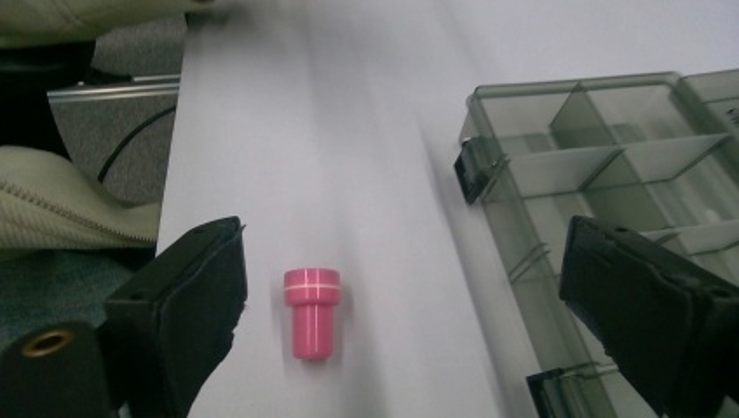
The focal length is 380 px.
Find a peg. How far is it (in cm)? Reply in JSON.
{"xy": [312, 312], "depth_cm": 16.2}
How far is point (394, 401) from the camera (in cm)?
16.4
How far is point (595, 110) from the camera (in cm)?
20.5
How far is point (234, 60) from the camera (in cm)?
26.9
